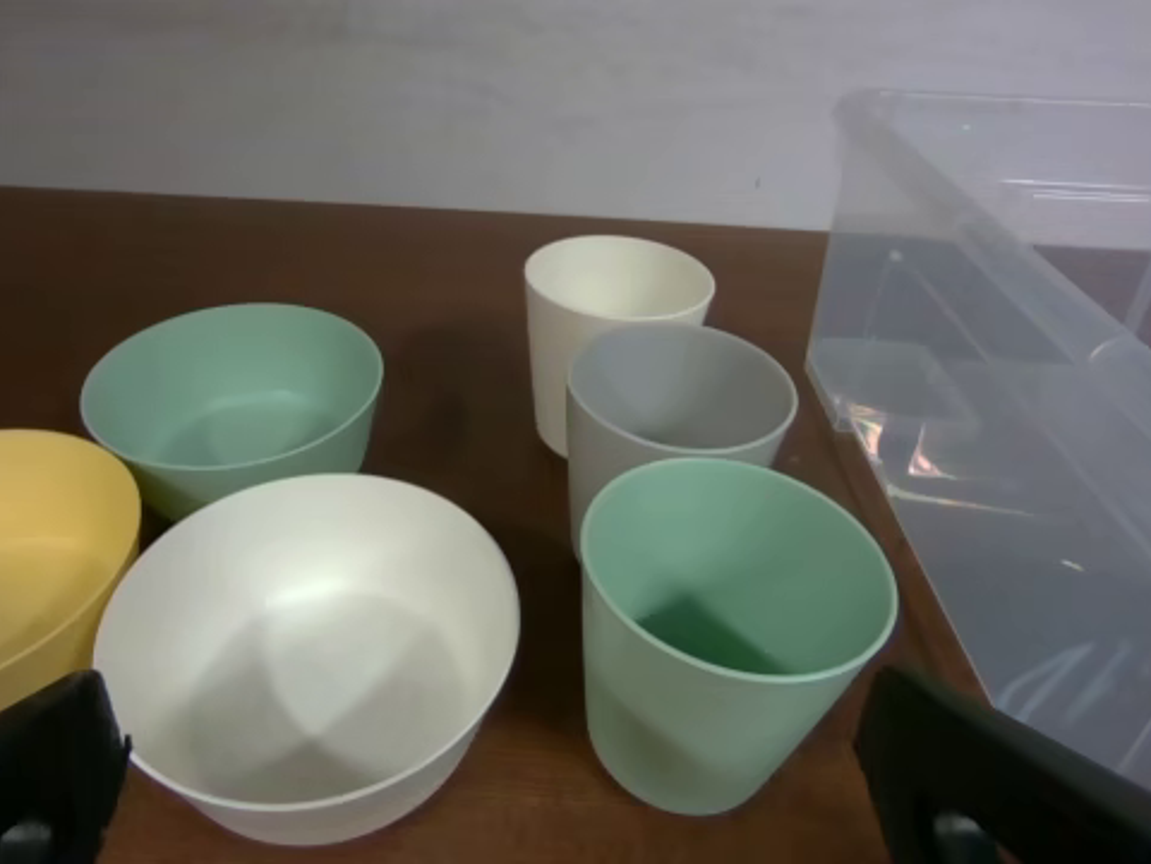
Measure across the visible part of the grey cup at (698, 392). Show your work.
Actual span ≈ 8.0 cm
Endpoints: (568, 450), (774, 360)
Span in pixels = √((774 - 568)² + (450 - 360)²) = 225 px
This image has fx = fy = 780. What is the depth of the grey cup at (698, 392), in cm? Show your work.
Distance = focal length · actual span / span in pixels = 780 · 8.0 / 225 = 27.7 cm
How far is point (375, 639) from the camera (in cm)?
26.8
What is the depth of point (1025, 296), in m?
0.22
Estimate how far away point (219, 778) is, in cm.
22.7
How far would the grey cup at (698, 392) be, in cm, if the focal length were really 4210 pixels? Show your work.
Distance = focal length · actual span / span in pixels = 4210 · 8.0 / 225 = 149.7 cm
